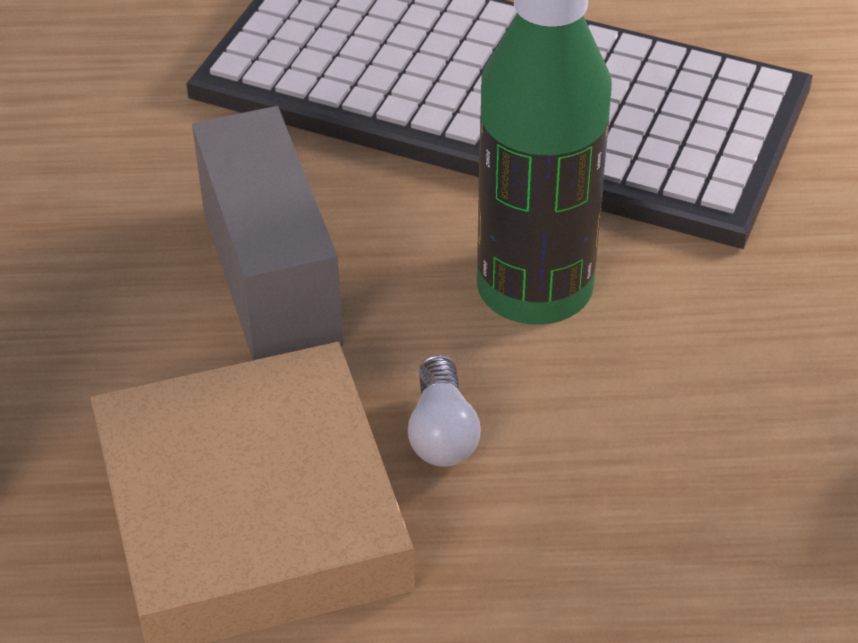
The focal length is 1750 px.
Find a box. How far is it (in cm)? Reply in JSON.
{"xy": [251, 496], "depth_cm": 70.4}
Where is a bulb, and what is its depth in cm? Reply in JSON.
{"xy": [442, 416], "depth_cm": 73.3}
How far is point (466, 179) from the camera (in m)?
0.88
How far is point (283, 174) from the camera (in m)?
0.80
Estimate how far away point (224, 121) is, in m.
0.82
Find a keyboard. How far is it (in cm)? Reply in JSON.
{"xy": [424, 100], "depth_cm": 90.0}
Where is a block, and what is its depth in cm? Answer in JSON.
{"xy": [268, 233], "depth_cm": 77.0}
